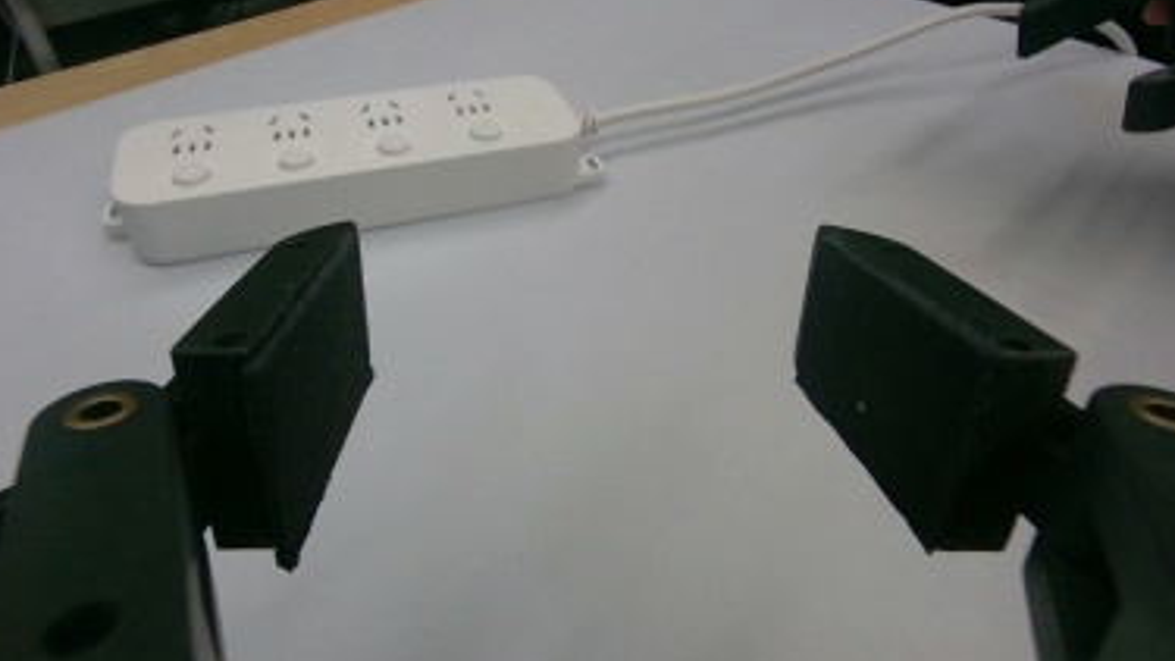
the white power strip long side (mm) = 201
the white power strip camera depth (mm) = 277
